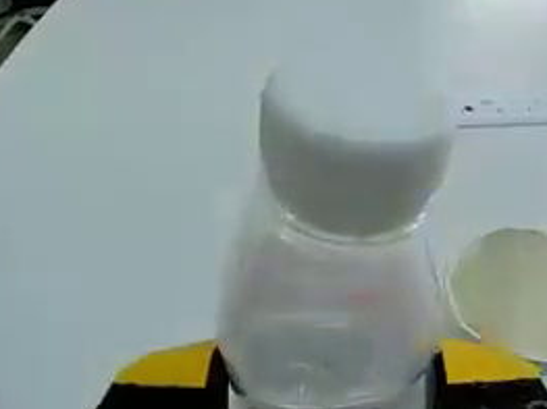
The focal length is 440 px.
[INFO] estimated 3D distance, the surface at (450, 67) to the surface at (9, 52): 98.4in
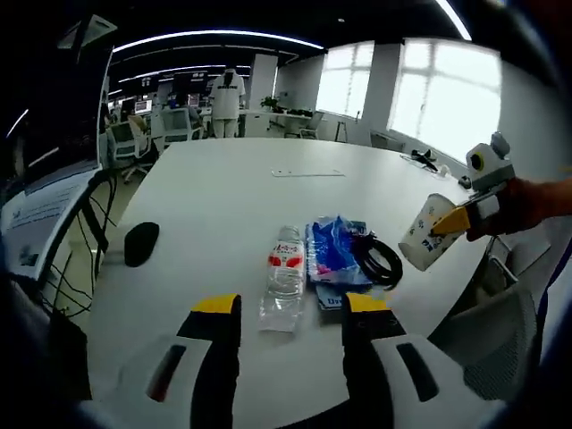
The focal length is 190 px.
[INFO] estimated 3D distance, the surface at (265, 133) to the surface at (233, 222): 126.5in
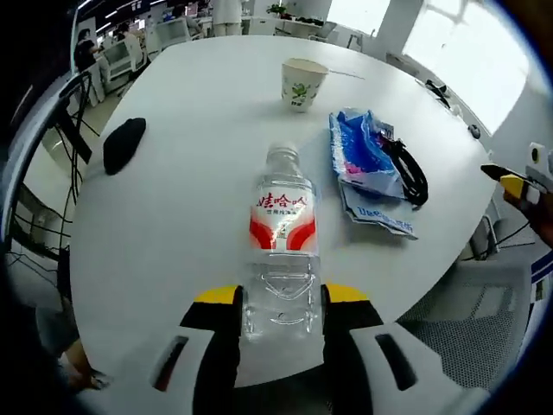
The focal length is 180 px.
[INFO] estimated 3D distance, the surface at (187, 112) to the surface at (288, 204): 9.7in
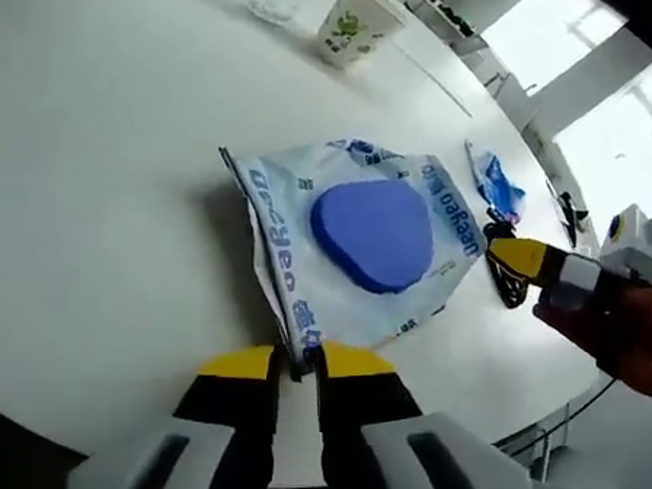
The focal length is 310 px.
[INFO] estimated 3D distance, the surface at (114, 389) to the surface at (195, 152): 4.6in
